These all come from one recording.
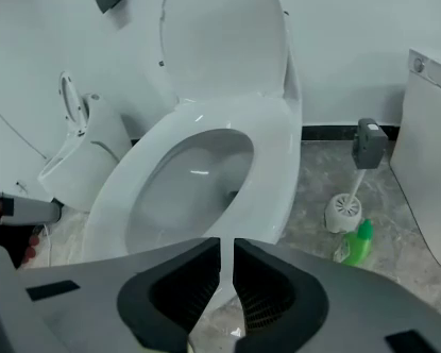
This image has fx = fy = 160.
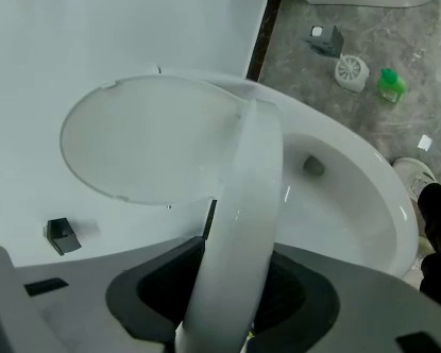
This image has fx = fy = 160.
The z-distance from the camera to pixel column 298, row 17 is forty-eight centimetres.
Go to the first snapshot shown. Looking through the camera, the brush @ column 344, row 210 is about forty-two centimetres away.
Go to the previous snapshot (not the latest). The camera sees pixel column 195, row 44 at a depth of thirty-four centimetres.
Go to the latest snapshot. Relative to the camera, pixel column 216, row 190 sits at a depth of forty-nine centimetres.
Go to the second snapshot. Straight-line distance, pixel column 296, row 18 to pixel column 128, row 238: one hundred fifty-three centimetres.
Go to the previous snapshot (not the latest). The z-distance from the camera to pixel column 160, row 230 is thirty-three centimetres.
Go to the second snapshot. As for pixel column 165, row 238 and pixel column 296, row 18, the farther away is pixel column 165, row 238.
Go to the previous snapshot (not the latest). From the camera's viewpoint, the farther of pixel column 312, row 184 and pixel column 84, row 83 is pixel column 84, row 83.
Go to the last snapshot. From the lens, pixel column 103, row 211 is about seventy-two centimetres away.
